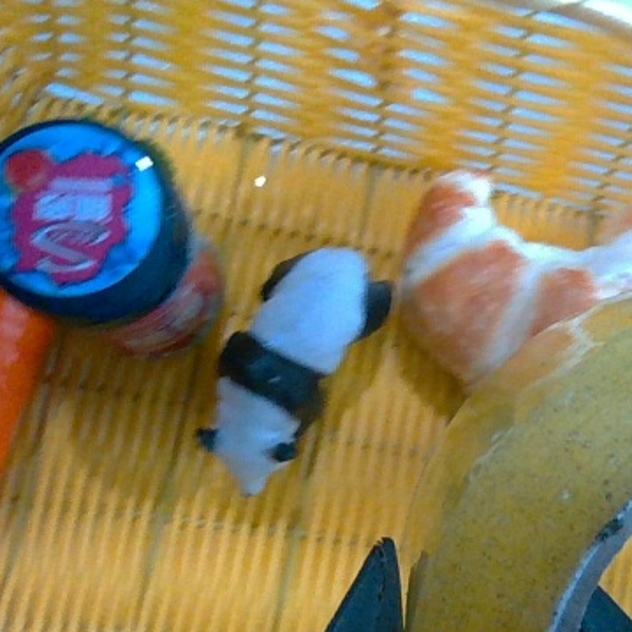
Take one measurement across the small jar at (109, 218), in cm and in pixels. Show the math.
Real size ≈ 4.4 cm
Edge pixels: (62, 319), (144, 145)
Apparent size = √((144 - 62)² + (319 - 145)²) = 192 px
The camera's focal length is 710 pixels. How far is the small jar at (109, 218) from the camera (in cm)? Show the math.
Distance = focal length · real size / apparent size = 710 · 4.4 / 192 = 16.3 cm
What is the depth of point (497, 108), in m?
0.23
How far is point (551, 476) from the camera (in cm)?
7.3
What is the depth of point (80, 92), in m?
0.23
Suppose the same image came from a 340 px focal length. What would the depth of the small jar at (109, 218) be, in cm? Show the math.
Distance = focal length · real size / apparent size = 340 · 4.4 / 192 = 7.8 cm
